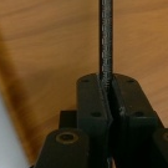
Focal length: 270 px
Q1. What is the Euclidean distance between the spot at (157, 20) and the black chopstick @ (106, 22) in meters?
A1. 0.040 m

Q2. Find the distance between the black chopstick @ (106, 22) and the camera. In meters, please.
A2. 0.097 m

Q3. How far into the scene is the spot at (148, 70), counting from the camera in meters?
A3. 0.125 m

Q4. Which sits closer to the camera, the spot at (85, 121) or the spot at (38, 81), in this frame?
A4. the spot at (85, 121)

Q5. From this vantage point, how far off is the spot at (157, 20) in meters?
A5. 0.127 m

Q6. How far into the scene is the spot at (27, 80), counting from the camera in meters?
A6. 0.120 m

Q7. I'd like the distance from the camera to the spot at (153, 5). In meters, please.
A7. 0.126 m

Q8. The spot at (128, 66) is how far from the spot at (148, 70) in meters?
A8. 0.010 m

